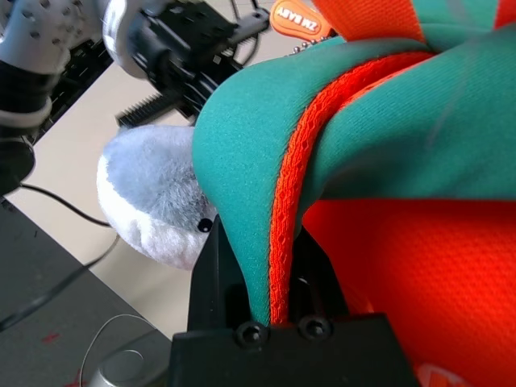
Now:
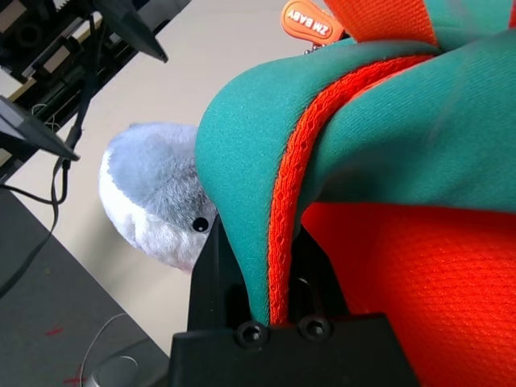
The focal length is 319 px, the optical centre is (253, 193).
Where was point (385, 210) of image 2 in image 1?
[389, 207]
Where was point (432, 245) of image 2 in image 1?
[435, 238]
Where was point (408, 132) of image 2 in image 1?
on the gripper
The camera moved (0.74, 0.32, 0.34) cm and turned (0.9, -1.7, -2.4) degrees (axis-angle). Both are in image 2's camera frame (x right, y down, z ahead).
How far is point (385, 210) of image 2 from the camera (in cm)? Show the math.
In image 1: (389, 207)
Lens distortion: small
With the camera's turn undone = (389, 207) rotated by (-0.9, 1.7, 2.4) degrees = (400, 218)
Disparity in x = 400 - 385 = 15 px
Pixels from centre = 400 - 253 = 147 px
Depth = (focal length * move right - pixels from centre * move ahead) / disparity = (319 * 0.74 - 147 * 0.34) / 15 = (236.06 - 49.98) / 15 = 186.08 / 15 = 12.4 cm
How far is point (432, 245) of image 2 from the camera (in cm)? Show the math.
In image 1: (435, 238)
Lens distortion: small
With the camera's turn undone = (435, 238) rotated by (-0.9, 1.7, 2.4) degrees = (446, 252)
Disparity in x = 446 - 432 = 14 px
Pixels from centre = 446 - 253 = 193 px
Depth = (focal length * move right - pixels from centre * move ahead) / disparity = (319 * 0.74 - 193 * 0.34) / 14 = (236.06 - 65.62) / 14 = 170.44 / 14 = 12.2 cm
